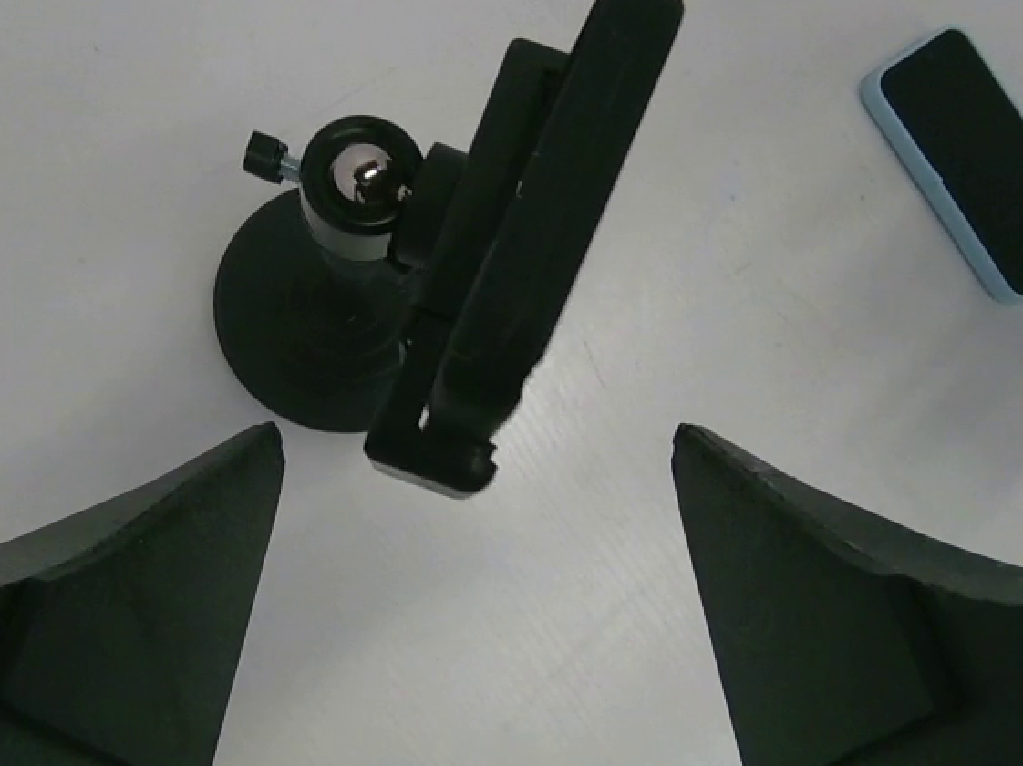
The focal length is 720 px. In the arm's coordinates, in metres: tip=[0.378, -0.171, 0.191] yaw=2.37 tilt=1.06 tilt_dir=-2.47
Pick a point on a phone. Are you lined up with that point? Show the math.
Phone: at (936, 101)
Where the gripper would land if lowered straight down: (475, 442)
Error right in the image ~ 0.286 m
Error up in the image ~ 0.191 m
Image right, in the arm's axes = (cos(yaw), sin(yaw)) = (cos(2.37), sin(2.37)) = (-0.717, 0.697)
Image up, in the arm's axes = (-sin(yaw), cos(yaw)) = (-0.697, -0.717)
Move = error right * image right + error up * image up = 0.286 * (-0.717, 0.697) + 0.191 * (-0.697, -0.717) = (-0.338, 0.062) m
Goal = tip + move = (0.378, -0.171) + (-0.338, 0.062) = (0.040, -0.109) m
Distance to move = sqrt((-0.338)**2 + 0.062**2) = 0.344 m
Lined up (within 0.02 m)? 0.344 >= 0.02, so no
